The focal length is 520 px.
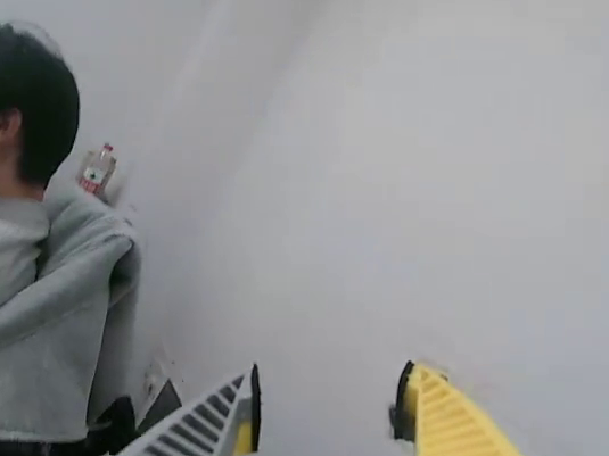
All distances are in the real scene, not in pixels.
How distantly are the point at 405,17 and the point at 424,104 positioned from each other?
9.85 inches

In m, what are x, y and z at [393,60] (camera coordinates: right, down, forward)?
(0.187, -0.353, 1.101)

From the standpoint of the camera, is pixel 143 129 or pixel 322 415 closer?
pixel 322 415

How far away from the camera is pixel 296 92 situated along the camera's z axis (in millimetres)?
1317

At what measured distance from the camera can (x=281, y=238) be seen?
1.163 m

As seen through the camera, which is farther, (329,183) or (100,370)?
(329,183)

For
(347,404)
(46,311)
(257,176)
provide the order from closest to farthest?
(46,311)
(347,404)
(257,176)

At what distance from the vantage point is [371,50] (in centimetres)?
116.6

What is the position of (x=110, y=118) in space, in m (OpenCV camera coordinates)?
(-0.646, -0.365, 1.728)

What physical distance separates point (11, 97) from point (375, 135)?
659mm

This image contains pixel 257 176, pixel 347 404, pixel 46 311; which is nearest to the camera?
pixel 46 311

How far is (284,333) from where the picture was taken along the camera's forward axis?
3.469 ft

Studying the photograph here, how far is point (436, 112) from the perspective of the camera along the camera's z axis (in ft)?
3.152

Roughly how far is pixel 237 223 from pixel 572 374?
860 millimetres

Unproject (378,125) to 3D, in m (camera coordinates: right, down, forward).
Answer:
(0.151, -0.209, 1.059)

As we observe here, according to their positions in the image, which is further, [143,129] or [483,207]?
[143,129]

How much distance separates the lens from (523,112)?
0.824 meters

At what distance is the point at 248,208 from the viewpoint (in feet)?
4.257

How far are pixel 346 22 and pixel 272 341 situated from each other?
785 mm

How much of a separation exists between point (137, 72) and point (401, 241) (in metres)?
1.201

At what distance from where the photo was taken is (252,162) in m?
1.353

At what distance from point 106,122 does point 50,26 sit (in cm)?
32.7

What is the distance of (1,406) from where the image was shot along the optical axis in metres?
0.580
